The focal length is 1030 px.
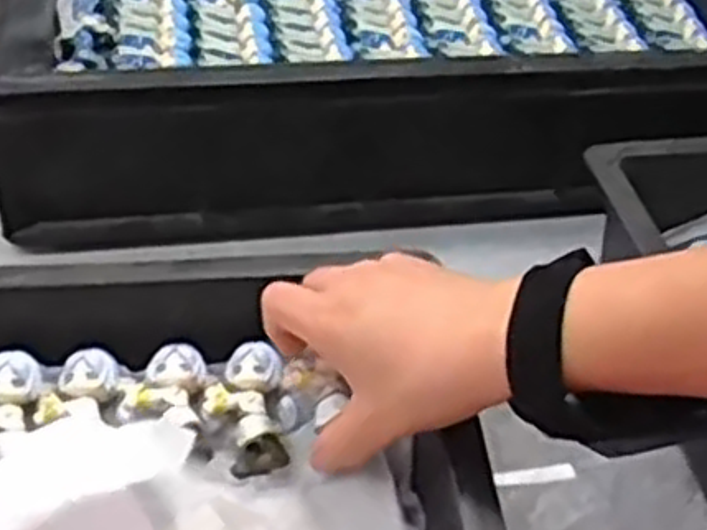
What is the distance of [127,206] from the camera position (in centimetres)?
65.1

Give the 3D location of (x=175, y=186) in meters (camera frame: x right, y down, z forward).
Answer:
(-0.109, -0.049, 0.651)

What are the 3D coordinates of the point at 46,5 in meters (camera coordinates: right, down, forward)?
(-0.229, -0.196, 0.794)

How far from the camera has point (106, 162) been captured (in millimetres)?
623

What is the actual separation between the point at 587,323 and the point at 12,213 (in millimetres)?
377

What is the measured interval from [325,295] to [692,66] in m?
0.308

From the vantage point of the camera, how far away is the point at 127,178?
635 mm

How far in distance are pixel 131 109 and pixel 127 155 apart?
0.112 ft

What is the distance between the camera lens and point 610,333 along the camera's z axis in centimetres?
38.0

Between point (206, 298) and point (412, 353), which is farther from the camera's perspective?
point (206, 298)

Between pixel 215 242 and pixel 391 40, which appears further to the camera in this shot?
pixel 391 40

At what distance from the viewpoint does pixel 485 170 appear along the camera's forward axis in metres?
0.679

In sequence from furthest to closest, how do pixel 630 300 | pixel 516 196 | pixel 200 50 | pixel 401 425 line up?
1. pixel 200 50
2. pixel 516 196
3. pixel 401 425
4. pixel 630 300

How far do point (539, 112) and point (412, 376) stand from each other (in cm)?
27.7

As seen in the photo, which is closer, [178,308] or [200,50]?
[178,308]

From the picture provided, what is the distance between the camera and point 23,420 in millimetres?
486

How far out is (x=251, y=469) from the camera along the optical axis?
0.494m

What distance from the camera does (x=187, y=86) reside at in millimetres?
597

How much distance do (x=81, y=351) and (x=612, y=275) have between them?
25.9 cm

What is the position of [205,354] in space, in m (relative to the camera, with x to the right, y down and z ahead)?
(-0.073, 0.044, 0.523)

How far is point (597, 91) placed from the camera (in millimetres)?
617

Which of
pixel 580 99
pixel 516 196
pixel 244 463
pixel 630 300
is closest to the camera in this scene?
pixel 630 300

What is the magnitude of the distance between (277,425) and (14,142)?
227 millimetres
